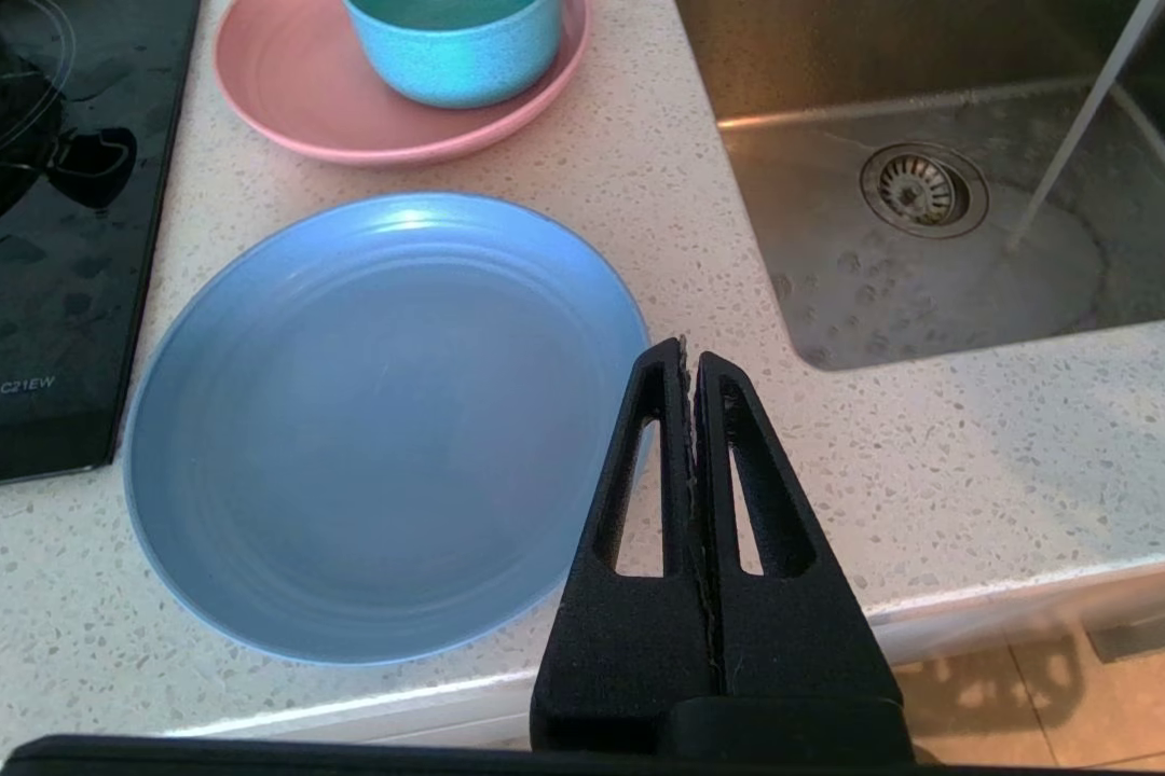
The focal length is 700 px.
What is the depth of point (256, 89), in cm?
37.5
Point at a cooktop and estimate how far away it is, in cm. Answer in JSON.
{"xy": [54, 73], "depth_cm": 39.5}
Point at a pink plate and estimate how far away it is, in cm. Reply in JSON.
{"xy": [303, 87], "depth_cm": 38.9}
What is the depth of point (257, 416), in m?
0.296
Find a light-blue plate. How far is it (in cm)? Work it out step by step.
Position in the image: (375, 411)
Edge pixels: (289, 657), (453, 194)
Size in the image = sqrt((453 - 289)**2 + (657 - 194)**2) = 491 px
True size ~ 20.4 cm
Depth = focal length * true size / size in the image = 700 * 20.4 / 491 = 29.1 cm
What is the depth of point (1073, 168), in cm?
67.5
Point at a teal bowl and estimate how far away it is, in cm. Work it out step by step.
Position in the image: (462, 52)
Edge pixels: (366, 54), (554, 54)
Size in the image = 554 - 366 = 188 px
True size ~ 9.6 cm
Depth = focal length * true size / size in the image = 700 * 9.6 / 188 = 35.7 cm
